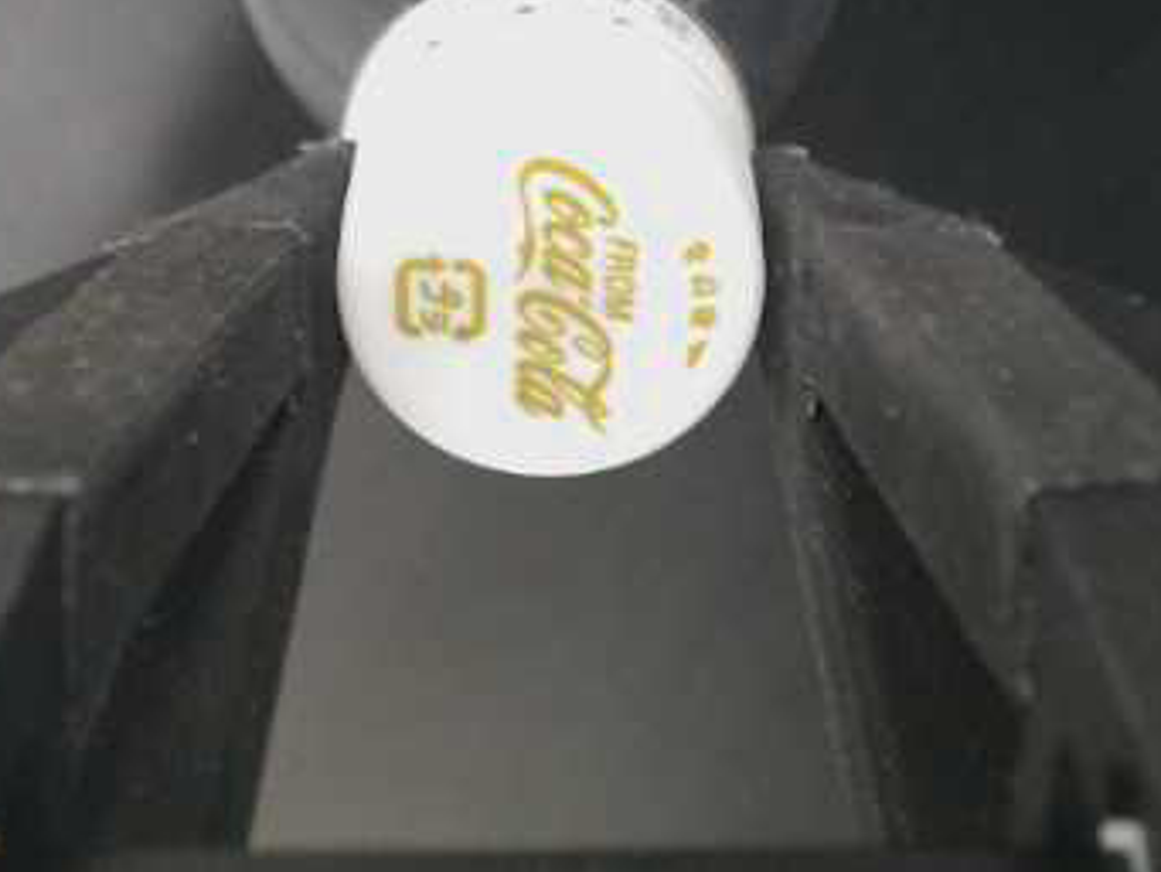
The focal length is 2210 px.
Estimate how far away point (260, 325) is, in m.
0.12
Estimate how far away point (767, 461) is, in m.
0.39
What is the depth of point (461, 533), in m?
0.40
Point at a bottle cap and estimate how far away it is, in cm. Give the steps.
Pixel: (546, 229)
Endpoints: (345, 219), (757, 219)
Apparent span = 757 - 345 = 412 px
Actual span ≈ 2.8 cm
Distance = focal length × actual span / apparent span = 2210 × 2.8 / 412 = 15.0 cm
